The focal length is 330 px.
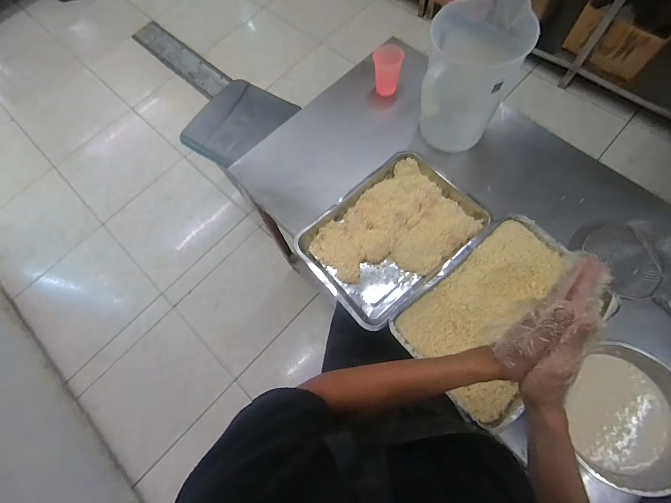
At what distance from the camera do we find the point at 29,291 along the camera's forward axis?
1.711 meters

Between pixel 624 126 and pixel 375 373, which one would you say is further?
pixel 624 126

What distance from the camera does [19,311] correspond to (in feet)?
5.474

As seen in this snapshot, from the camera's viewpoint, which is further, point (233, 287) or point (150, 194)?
point (150, 194)

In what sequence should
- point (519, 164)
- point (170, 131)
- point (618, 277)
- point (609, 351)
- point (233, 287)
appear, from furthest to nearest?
point (170, 131) > point (233, 287) > point (519, 164) > point (618, 277) > point (609, 351)

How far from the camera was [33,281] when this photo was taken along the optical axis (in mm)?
1776

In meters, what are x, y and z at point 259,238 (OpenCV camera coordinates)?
(-0.373, -0.061, 1.598)

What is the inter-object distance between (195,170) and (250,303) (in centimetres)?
83.5

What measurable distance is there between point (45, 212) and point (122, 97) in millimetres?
886

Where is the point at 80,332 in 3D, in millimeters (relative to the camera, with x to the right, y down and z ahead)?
(-1294, 412, 1647)

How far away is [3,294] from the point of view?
1644 mm

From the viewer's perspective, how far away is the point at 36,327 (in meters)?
1.641

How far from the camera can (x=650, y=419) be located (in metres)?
0.557

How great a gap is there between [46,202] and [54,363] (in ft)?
3.032

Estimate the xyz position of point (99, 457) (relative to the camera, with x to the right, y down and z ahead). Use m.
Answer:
(-0.923, 0.807, 1.271)

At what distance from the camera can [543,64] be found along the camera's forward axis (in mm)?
1790

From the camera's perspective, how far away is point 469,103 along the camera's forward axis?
2.513ft

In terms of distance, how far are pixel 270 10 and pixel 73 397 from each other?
101.22 inches

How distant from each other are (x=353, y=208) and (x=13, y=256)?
206.3cm

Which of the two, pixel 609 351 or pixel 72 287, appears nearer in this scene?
pixel 609 351

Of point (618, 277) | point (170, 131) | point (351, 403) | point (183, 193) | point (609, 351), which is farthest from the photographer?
point (170, 131)

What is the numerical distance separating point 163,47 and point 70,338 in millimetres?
1957

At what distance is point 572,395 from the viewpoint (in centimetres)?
60.6
